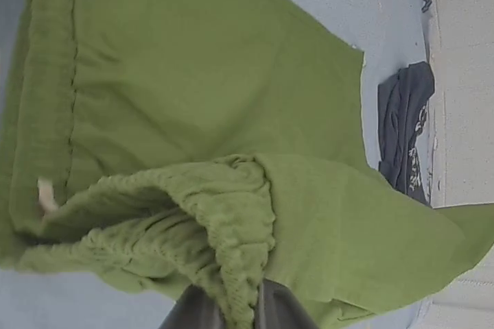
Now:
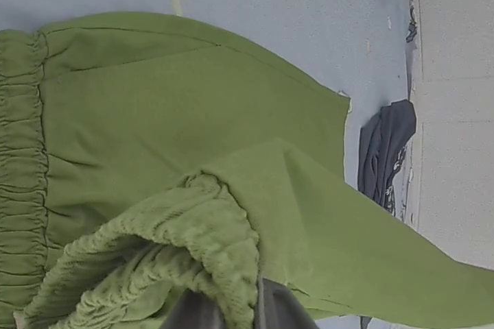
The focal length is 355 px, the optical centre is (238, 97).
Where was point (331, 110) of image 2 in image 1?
[345, 59]
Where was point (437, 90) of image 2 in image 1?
[455, 57]
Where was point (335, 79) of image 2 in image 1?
[347, 32]
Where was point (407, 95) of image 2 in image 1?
[425, 60]
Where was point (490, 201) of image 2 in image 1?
out of view
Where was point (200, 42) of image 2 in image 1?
out of view
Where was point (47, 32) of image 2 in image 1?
out of view
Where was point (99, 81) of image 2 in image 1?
out of view
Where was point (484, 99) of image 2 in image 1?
out of view
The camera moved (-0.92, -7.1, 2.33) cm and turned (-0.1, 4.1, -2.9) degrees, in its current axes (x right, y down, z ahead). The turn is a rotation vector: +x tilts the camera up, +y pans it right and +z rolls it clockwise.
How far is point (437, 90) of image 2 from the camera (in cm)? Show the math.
In image 1: (455, 57)
Lens distortion: too large to triangulate
Depth ~ 99.1 cm
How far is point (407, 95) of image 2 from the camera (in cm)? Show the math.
In image 1: (425, 60)
Lens distortion: too large to triangulate
Depth ~ 99.9 cm
